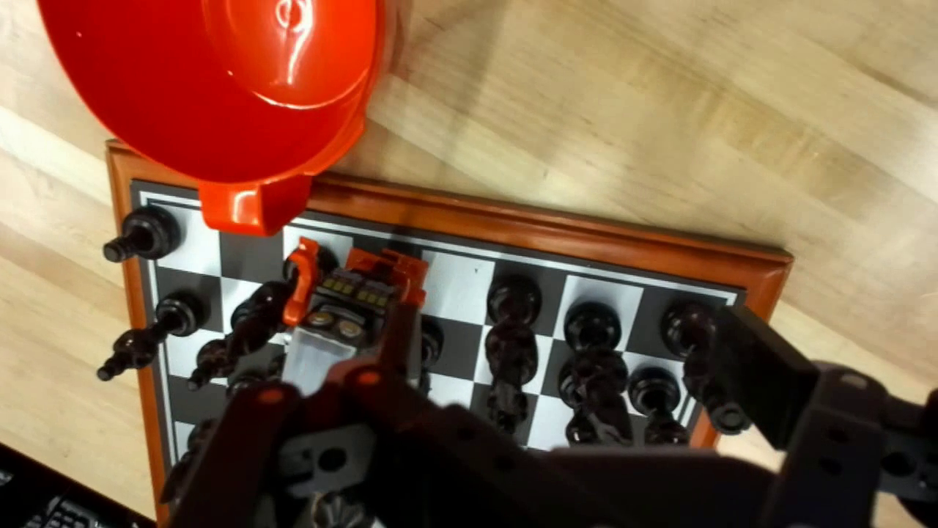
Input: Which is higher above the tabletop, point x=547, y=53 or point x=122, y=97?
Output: point x=122, y=97
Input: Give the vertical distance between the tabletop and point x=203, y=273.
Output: approx. 2.0 cm
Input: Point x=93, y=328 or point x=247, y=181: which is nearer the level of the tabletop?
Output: point x=93, y=328
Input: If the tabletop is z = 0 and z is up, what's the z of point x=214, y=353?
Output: approx. 6.9 cm
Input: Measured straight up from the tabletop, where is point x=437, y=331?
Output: approx. 2.2 cm
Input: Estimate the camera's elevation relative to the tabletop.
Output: approx. 28.4 cm
